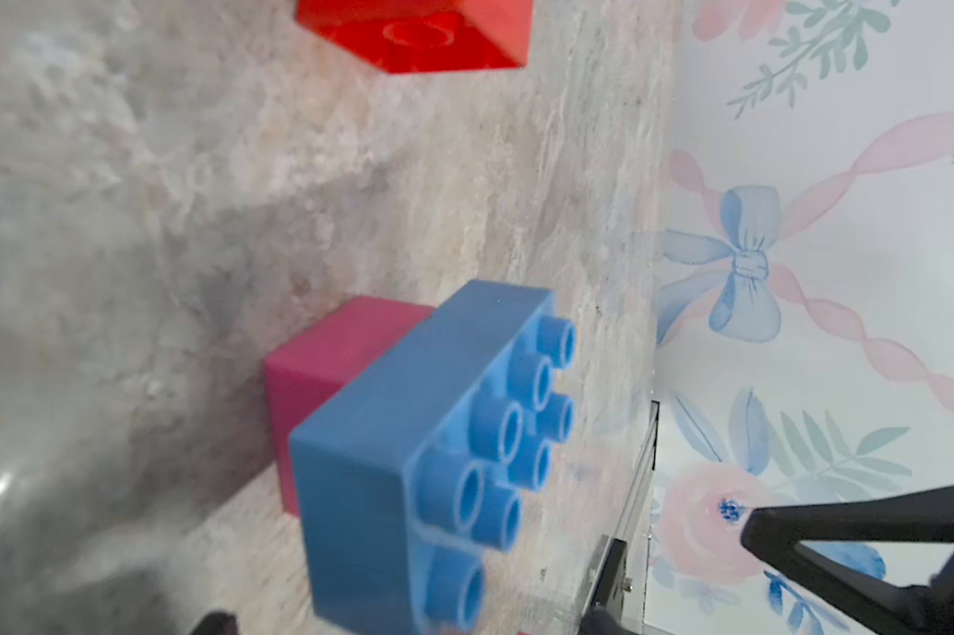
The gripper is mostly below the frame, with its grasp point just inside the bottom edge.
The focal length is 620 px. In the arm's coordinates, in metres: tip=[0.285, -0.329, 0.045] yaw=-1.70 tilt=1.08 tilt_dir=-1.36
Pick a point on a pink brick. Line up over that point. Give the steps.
Pink brick: pixel (332, 352)
Where the gripper would land: (275, 577)
Gap right in the picture ≈ 0.006 m
Gap up in the picture ≈ 0.038 m
Picture right, in the arm's axes = (cos(yaw), sin(yaw)) = (cos(-1.70), sin(-1.70)) = (-0.129, -0.992)
Picture up, in the arm's axes = (-sin(yaw), cos(yaw)) = (0.992, -0.129)
Move = gap right × picture right + gap up × picture up = 0.006 × (-0.129, -0.992) + 0.038 × (0.992, -0.129) = (0.037, -0.011) m
Target = tip + move = (0.285, -0.329) + (0.037, -0.011) = (0.322, -0.340) m
Length of the move = √(0.037² + (-0.011)²) = 0.039 m
Lined up already (within 0.02 m)? 0.039 ≥ 0.02, so no
